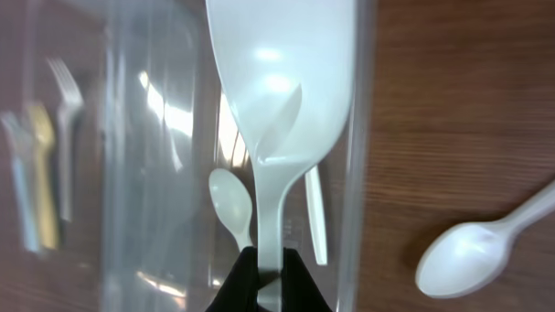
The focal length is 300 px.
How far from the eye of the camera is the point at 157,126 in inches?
10.79

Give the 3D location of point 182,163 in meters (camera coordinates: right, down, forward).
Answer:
(-0.086, 0.007, 0.267)

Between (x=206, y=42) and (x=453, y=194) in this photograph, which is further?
(x=206, y=42)

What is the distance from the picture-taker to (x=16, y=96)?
1.084ft

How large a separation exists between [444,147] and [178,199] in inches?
8.66

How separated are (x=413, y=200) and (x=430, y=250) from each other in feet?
0.112

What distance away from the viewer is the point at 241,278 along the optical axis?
2.79 inches

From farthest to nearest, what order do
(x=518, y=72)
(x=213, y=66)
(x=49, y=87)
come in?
1. (x=49, y=87)
2. (x=213, y=66)
3. (x=518, y=72)

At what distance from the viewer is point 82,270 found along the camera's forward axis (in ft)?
1.003

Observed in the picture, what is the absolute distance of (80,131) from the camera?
0.994 feet

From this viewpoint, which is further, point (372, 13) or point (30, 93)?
point (30, 93)

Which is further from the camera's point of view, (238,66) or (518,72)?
(518,72)

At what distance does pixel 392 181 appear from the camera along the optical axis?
217mm

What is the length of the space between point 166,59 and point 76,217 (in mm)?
194

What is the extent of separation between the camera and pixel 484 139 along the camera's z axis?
0.657ft

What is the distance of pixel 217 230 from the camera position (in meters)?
0.258

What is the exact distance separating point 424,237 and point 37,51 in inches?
16.67

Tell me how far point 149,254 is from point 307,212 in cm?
16.1

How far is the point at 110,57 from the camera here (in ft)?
0.949

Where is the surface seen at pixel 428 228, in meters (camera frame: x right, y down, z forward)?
(0.106, 0.051, 0.211)

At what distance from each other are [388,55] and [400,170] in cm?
8.4

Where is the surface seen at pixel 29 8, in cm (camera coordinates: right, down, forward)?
(-27.9, -16.6, 32.2)

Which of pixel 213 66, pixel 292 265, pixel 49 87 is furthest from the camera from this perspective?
pixel 49 87
